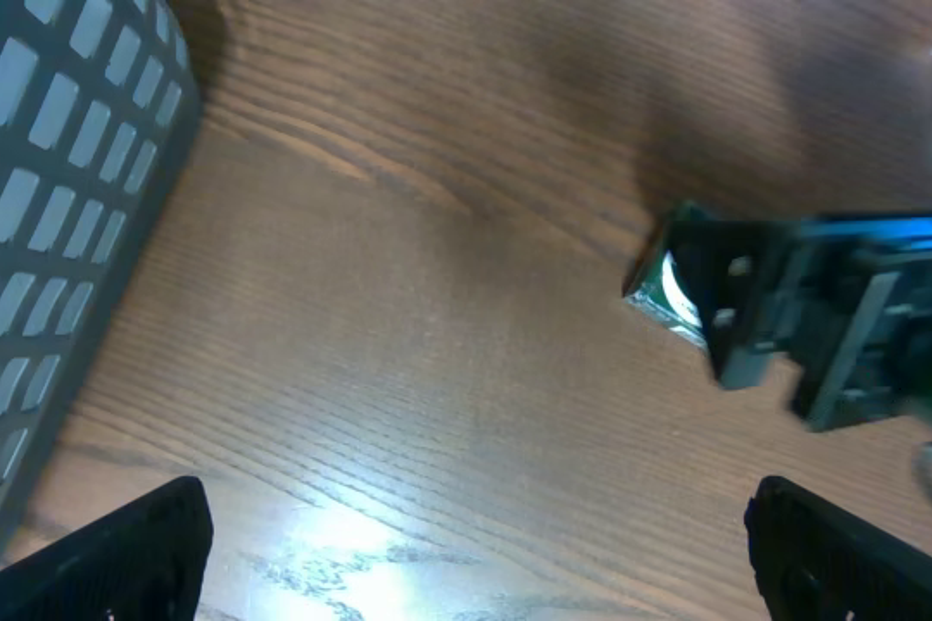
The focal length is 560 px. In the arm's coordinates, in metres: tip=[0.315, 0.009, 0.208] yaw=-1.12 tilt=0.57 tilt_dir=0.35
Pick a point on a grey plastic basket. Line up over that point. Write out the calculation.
Grey plastic basket: pixel (61, 104)
Spot straight below the gripper: (446, 413)
Error right in the image ≈ -0.142 m
Error up in the image ≈ 0.118 m
Image right, in the arm's axes = (cos(yaw), sin(yaw)) = (cos(-1.12), sin(-1.12)) = (0.436, -0.900)
Image up, in the arm's axes = (-sin(yaw), cos(yaw)) = (0.900, 0.436)
Move = error right * image right + error up * image up = -0.142 * (0.436, -0.900) + 0.118 * (0.900, 0.436) = (0.044, 0.179) m
Goal = tip + move = (0.315, 0.009) + (0.044, 0.179) = (0.359, 0.188) m
Length of the move = sqrt(0.044^2 + 0.179^2) = 0.184 m
Lined up before the move (within 0.02 m)? 0.184 >= 0.02, so no
